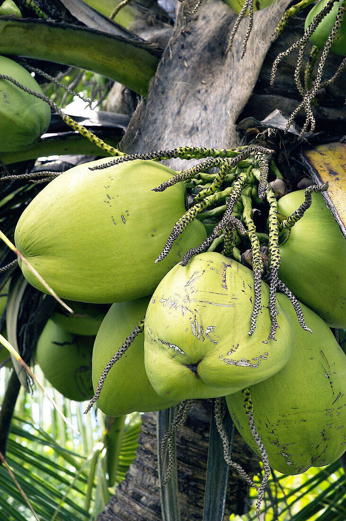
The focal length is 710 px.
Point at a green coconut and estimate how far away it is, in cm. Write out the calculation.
Pixel: (105, 232)
Edges: (22, 252), (184, 210)
Size in the image = √((184 - 22)² + (252 - 210)²) = 167 px
Physical size ≈ 21.5 cm
Depth = focal length · physical size / size in the image = 710 · 21.5 / 167 = 91.4 cm
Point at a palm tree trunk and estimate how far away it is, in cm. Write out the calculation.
Pixel: (189, 472)
Edges: (97, 519), (244, 442)
Size in the image = √((244 - 97)² + (519 - 442)²) = 166 px
Physical size ≈ 30.9 cm
Depth = focal length · physical size / size in the image = 710 · 30.9 / 166 = 132.2 cm
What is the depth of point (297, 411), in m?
0.918
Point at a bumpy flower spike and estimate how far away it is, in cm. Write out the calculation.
Pixel: (273, 259)
Edges: (271, 189), (273, 339)
Size in the image = √((273 - 271)² + (339 - 189)²) = 150 px
Physical size ≈ 18.2 cm
Depth = focal length · physical size / size in the image = 710 · 18.2 / 150 = 86.1 cm
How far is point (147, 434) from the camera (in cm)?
138.9
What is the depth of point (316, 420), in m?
0.924
